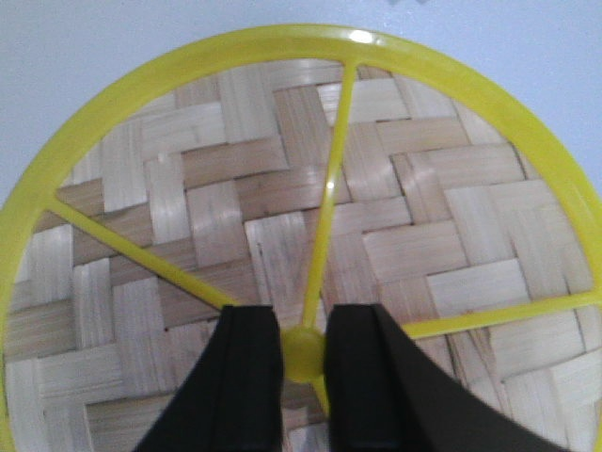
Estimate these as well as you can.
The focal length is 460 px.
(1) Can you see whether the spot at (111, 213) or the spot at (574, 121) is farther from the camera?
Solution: the spot at (574, 121)
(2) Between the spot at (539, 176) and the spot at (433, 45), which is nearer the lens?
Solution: the spot at (539, 176)
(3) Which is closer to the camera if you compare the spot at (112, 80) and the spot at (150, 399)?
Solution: the spot at (150, 399)
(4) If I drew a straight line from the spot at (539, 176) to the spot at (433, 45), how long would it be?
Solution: ~191 mm
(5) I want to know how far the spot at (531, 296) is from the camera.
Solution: ~143 mm
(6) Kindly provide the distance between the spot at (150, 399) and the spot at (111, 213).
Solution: ~57 mm
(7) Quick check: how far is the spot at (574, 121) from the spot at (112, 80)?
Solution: ~309 mm
